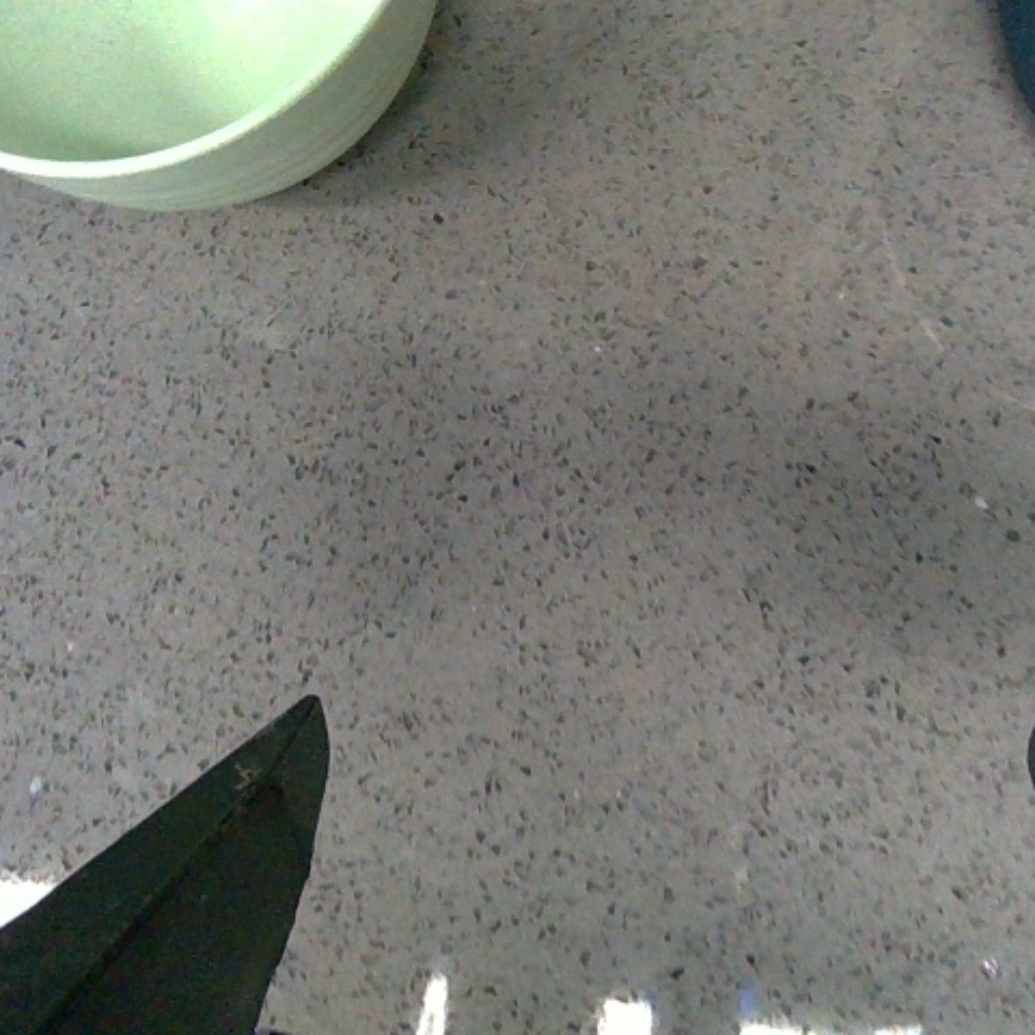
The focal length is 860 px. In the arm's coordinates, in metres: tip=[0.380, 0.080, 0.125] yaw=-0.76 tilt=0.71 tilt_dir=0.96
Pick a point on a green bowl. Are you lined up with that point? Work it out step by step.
Green bowl: pixel (121, 102)
Spot straight below the gripper: (674, 700)
Gap right in the image: about -0.145 m
Gap up in the image: about 0.153 m
Image right, in the arm's axes = (cos(yaw), sin(yaw)) = (cos(-0.76), sin(-0.76)) = (0.725, -0.689)
Image up, in the arm's axes = (-sin(yaw), cos(yaw)) = (0.689, 0.725)
Move = gap right * image right + gap up * image up = -0.145 * (0.725, -0.689) + 0.153 * (0.689, 0.725) = (0.000, 0.211) m
Goal = tip + move = (0.380, 0.080) + (0.000, 0.211) = (0.380, 0.291) m
Distance to move = sqrt(0.000^2 + 0.211^2) = 0.211 m
Lined up (within 0.02 m)? 0.211 >= 0.02, so no
